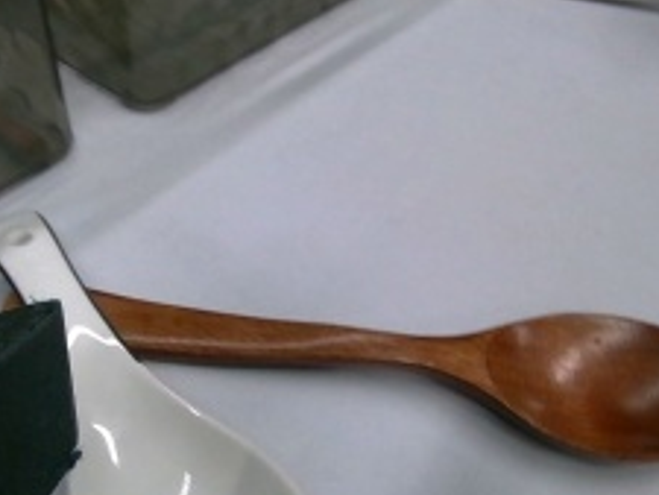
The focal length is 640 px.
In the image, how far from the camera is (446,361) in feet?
0.510

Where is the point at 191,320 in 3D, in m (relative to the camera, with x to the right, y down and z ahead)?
(-0.035, 0.019, 0.159)

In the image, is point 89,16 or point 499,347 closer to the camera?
point 499,347

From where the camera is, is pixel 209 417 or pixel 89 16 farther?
pixel 89 16

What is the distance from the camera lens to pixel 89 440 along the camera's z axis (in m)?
0.129

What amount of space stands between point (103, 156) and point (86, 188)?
16 mm

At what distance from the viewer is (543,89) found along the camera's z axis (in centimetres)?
26.7

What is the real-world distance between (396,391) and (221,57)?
0.468 feet

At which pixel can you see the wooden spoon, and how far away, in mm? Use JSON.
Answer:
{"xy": [464, 364], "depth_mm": 156}

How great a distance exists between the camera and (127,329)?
15.6 centimetres

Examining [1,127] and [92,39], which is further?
[92,39]

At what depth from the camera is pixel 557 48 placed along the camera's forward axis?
0.293 metres

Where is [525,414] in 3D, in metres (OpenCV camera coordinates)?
(0.047, 0.040, 0.150)

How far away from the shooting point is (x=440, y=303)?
0.599ft

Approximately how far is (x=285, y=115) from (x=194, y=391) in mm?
115

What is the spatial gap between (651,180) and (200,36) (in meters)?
0.170

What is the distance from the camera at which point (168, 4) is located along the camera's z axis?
7.99 inches

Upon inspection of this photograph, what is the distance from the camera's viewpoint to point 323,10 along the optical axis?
0.279 meters
